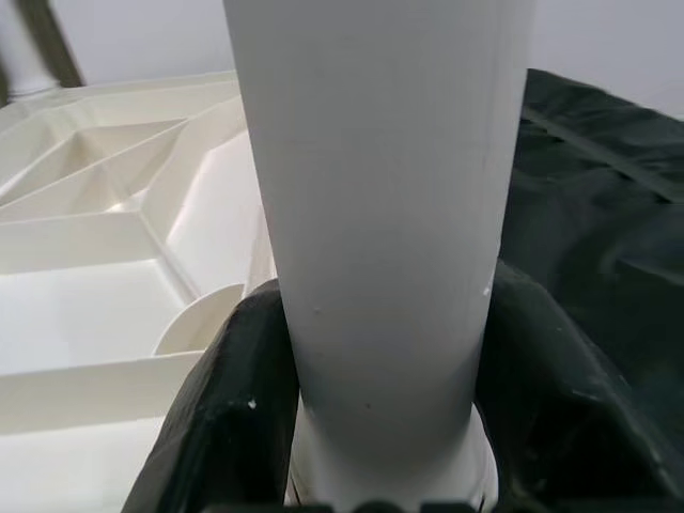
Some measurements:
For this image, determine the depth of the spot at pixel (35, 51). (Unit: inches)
17
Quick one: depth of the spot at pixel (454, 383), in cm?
7
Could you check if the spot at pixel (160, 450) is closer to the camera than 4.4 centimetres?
No
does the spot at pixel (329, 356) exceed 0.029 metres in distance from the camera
Yes
